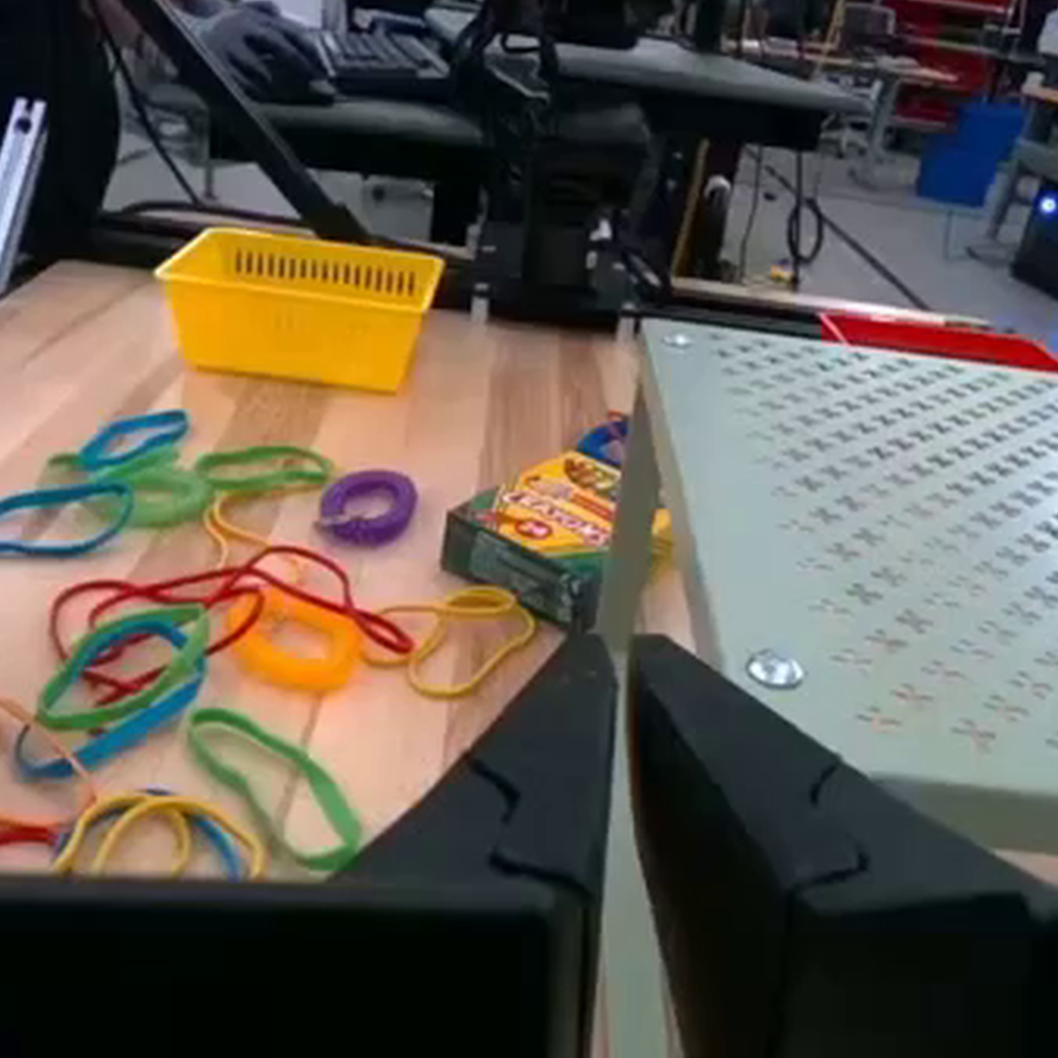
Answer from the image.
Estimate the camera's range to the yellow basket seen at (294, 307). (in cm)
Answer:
56
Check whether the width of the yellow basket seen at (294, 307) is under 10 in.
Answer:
yes
